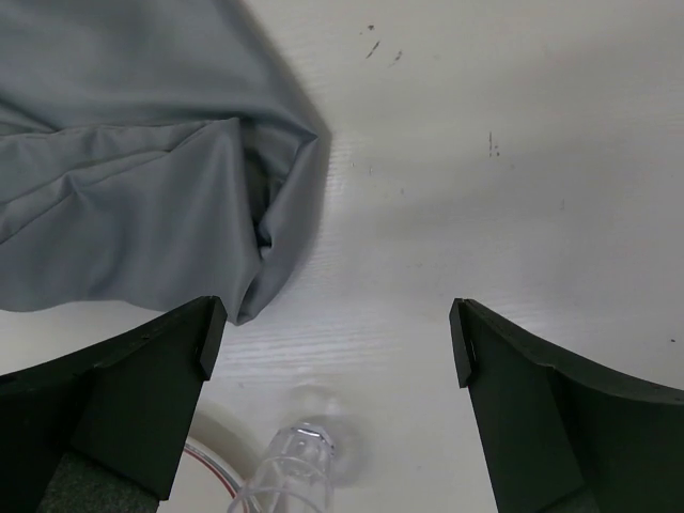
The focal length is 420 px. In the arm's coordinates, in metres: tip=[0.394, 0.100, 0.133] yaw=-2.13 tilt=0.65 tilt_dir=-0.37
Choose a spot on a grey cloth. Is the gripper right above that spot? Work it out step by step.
Grey cloth: pixel (165, 150)
Where the gripper would land: (370, 241)
Gap right in the picture ≈ -0.115 m
Gap up in the picture ≈ 0.055 m
Picture right, in the arm's axes = (cos(yaw), sin(yaw)) = (cos(-2.13), sin(-2.13)) = (-0.531, -0.848)
Picture up, in the arm's axes = (-sin(yaw), cos(yaw)) = (0.848, -0.531)
Move = gap right × picture right + gap up × picture up = -0.115 × (-0.531, -0.848) + 0.055 × (0.848, -0.531) = (0.108, 0.068) m
Goal = tip + move = (0.394, 0.100) + (0.108, 0.068) = (0.502, 0.168) m
Distance to move = √(0.108² + 0.068²) = 0.128 m
Lined up (within 0.02 m)? 0.128 ≥ 0.02, so no
